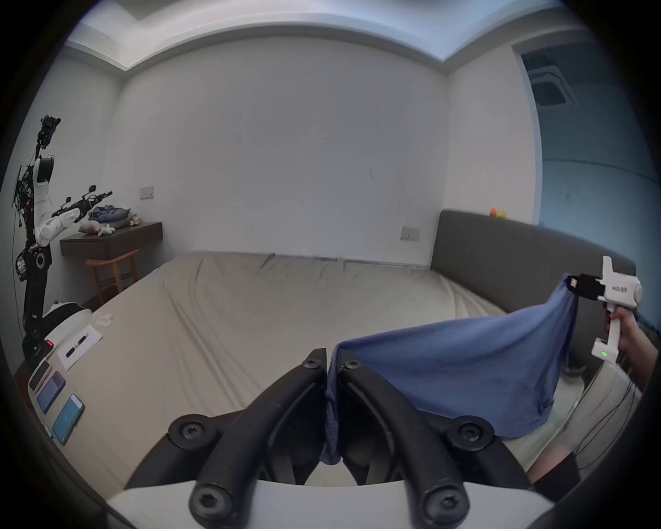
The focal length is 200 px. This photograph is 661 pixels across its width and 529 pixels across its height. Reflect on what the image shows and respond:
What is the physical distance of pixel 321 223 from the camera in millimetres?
1356

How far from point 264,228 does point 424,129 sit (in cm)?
147.5

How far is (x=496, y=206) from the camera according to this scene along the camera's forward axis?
896 mm

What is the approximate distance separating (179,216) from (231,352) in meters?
1.275

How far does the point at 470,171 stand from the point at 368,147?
77.5cm

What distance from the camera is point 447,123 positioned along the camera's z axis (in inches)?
47.05

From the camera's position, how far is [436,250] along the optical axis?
146.2 cm

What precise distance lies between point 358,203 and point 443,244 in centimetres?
74.4

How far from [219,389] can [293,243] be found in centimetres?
111.9

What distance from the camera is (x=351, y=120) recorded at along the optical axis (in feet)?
3.738

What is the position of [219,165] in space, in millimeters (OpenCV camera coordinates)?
(-777, -698, 1117)

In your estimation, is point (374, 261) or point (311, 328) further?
point (374, 261)

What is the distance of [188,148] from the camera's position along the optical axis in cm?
102.1

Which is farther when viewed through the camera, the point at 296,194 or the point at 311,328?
the point at 296,194

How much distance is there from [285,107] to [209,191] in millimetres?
801

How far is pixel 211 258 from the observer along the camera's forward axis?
3.850ft

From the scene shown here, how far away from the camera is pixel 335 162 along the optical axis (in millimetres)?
1231

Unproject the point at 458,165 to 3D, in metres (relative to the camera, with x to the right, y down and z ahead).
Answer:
(1.007, -0.786, 1.202)

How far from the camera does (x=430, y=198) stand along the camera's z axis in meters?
1.395

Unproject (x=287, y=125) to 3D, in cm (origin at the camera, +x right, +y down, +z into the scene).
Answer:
(-29.5, -95.4, 110.0)

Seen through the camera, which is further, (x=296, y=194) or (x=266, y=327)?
(x=296, y=194)
